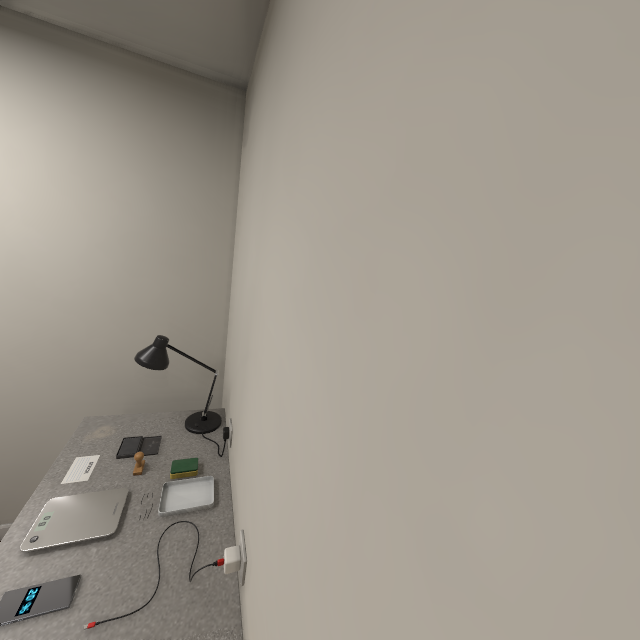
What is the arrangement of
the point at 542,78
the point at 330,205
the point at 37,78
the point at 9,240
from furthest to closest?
the point at 9,240 → the point at 37,78 → the point at 330,205 → the point at 542,78

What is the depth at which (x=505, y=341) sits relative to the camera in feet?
0.42

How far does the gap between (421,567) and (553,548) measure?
0.09m

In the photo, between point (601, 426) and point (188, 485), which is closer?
point (601, 426)

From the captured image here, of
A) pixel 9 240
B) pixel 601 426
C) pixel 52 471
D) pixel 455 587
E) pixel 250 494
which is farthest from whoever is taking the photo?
pixel 9 240

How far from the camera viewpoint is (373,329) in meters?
0.23

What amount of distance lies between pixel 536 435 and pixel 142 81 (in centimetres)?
178.2

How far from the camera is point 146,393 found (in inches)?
63.67

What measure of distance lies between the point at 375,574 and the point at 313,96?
545 millimetres

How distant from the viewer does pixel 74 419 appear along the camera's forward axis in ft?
5.00

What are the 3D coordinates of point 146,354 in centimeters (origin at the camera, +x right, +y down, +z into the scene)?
(-72.3, 14.4, 117.4)

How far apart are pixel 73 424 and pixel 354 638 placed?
191.3 centimetres

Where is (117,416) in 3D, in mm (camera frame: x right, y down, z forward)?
(-965, 460, 1343)

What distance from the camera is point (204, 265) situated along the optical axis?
152.9 centimetres

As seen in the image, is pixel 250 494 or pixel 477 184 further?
pixel 250 494

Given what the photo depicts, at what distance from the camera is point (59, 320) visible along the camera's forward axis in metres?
1.38

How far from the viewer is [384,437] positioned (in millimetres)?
206

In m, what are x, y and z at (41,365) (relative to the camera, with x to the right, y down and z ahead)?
(-1.386, 0.226, 1.402)

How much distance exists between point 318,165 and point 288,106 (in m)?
0.28

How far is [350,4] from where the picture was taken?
302 mm

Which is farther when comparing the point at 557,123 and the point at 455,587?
the point at 455,587

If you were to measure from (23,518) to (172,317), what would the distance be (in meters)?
0.93

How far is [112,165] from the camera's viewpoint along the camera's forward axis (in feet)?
4.19
